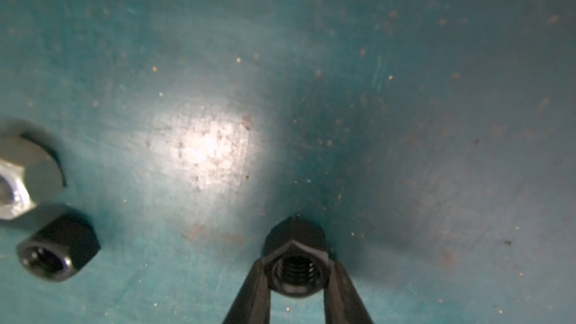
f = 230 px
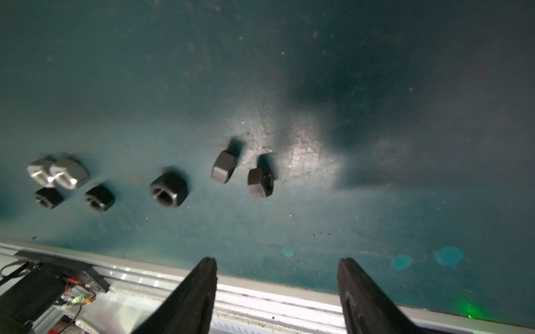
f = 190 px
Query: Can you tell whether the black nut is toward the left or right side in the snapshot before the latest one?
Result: left
